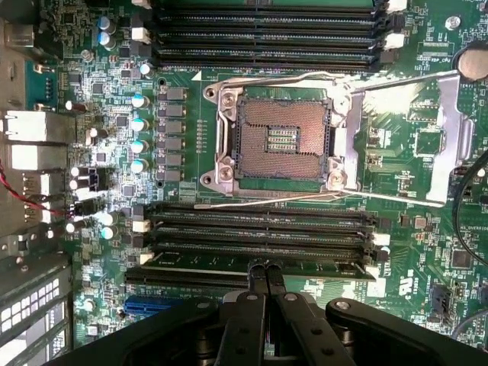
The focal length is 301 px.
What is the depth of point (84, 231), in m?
0.207
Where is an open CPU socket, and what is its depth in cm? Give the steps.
Pixel: (278, 145)
Edge pixels: (233, 138), (329, 140)
Size in pixels = √((329 − 233)² + (140 − 138)²) = 96 px
Actual size ≈ 6.0 cm
Distance = focal length × actual size ÷ size in pixels = 301 × 6.0 ÷ 96 = 18.8 cm
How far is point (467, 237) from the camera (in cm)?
19.1
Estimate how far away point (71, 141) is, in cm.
19.7
